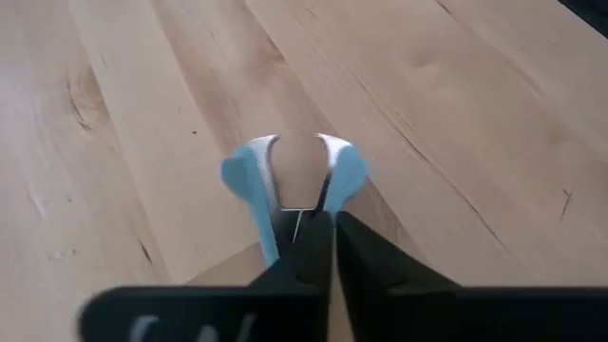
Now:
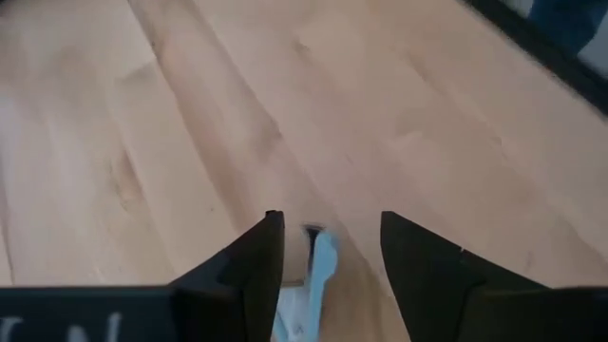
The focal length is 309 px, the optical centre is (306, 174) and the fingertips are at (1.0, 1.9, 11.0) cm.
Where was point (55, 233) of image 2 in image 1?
out of view
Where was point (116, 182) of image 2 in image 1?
[73, 101]
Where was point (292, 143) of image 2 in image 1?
[296, 68]
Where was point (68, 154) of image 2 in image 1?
[12, 67]
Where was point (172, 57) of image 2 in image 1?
out of view
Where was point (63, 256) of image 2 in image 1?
out of view
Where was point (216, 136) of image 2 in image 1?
[205, 57]
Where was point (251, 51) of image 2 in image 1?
out of view
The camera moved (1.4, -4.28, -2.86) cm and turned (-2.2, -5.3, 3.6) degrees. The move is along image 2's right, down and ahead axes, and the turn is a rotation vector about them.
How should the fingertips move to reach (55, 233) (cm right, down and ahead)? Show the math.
In image 1: out of view, so can't triangulate
Estimated depth ≈ 19.0 cm
Right of the camera ≈ -15.7 cm
Down from the camera ≈ 3.7 cm
Offset = (right, down, depth) - fingertips = (-15.7, 3.7, 19.0) - (1.0, 1.9, 11.0) = (-16.7, 1.8, 8.0) cm
Is that point where the fingertips would close? no
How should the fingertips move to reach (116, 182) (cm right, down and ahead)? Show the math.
In image 1: (73, 101)
Lens distortion: small
Corrected for the turn = (73, 101) rotated by (2.2, 5.3, -3.6) degrees = (109, 107)
Parallax in y = 107 - 182 = -75 px
Pixels from centre = 107 - 174 = -67 px
Depth = (focal length · move down - pixels from centre · move ahead) / parallax = (309 · (-4.28) - (-67) · (-2.86)) / (-75) = (-1322.52 - 191.62) / (-75) = -1514.14 / (-75) = 20.2 cm
Right of the camera ≈ -12.6 cm
Down from the camera ≈ 0.6 cm
Offset = (right, down, depth) - fingertips = (-12.6, 0.6, 20.2) - (1.0, 1.9, 11.0) = (-13.6, -1.3, 9.2) cm
Is that point where the fingertips would close? no
